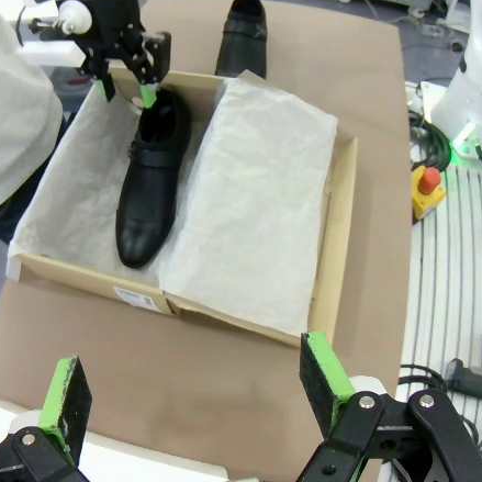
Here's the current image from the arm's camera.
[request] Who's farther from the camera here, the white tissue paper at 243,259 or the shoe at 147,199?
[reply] shoe
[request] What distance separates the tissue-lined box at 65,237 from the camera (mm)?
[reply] 603
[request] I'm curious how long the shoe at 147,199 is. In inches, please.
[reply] 11.0
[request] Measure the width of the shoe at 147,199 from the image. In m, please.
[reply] 0.077
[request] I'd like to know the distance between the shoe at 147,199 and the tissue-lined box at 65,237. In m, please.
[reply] 0.150
